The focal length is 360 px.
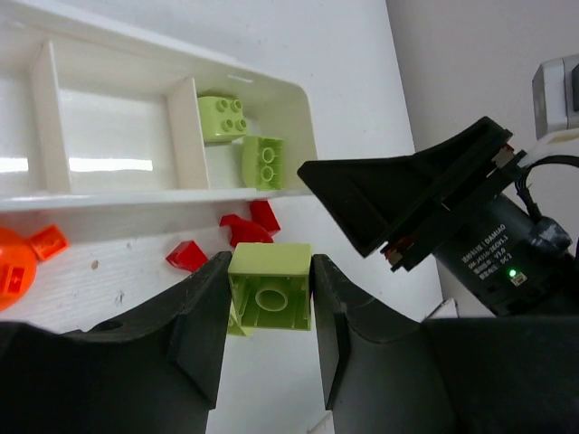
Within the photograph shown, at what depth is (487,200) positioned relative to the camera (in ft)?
0.608

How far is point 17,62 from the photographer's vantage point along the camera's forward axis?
0.624ft

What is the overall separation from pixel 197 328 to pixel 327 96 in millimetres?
408

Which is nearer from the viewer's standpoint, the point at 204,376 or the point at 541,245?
the point at 204,376

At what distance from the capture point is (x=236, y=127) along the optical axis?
0.291 m

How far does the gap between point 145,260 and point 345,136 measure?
30.9cm

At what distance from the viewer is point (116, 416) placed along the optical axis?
0.174ft

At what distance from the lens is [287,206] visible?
36.0 cm

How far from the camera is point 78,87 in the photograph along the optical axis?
8.70 inches

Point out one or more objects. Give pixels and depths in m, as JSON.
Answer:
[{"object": "yellow-green lego", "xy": [270, 294], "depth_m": 0.151}, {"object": "white tray", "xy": [118, 194], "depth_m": 0.176}]

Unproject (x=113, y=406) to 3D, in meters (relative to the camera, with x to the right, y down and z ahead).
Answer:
(-0.027, 0.028, 0.052)

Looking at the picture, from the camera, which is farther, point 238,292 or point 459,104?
point 459,104

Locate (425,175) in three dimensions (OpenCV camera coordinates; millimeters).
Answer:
(76, -26, 201)

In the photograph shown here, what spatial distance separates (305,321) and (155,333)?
9.2 cm

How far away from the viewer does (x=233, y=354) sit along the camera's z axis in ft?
0.948

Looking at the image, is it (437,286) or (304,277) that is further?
(437,286)

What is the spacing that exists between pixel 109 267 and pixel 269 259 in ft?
0.456

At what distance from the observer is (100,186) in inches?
8.88
